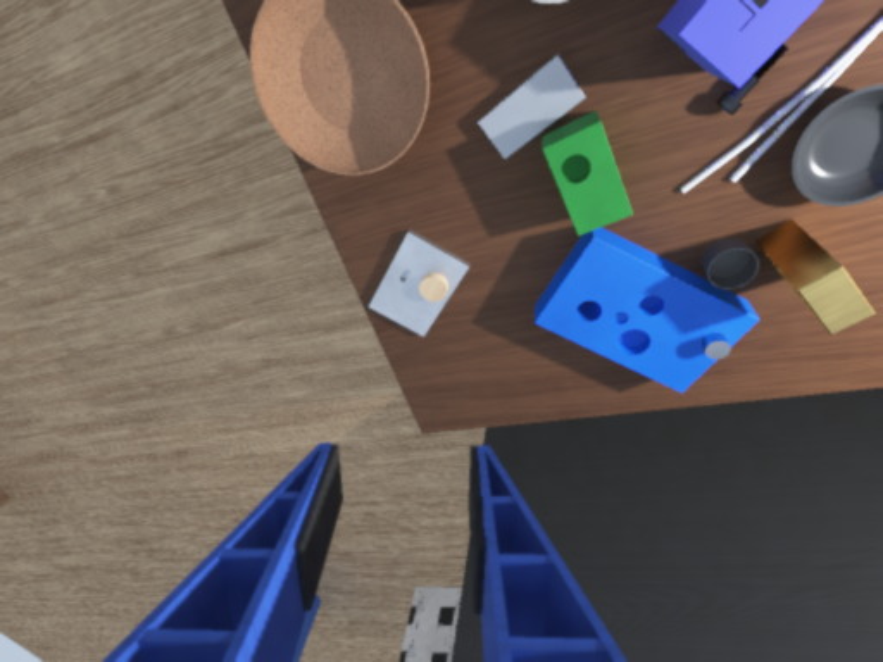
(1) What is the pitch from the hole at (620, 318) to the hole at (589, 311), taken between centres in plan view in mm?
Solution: 28 millimetres
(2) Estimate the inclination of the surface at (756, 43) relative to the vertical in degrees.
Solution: 90 degrees
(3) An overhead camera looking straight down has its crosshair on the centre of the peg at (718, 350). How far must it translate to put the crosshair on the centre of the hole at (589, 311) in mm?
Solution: 110 millimetres
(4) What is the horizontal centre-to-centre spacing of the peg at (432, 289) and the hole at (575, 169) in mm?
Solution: 168 millimetres
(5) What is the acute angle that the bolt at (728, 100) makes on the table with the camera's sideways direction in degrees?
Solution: 59 degrees
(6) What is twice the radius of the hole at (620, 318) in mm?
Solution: 13 millimetres
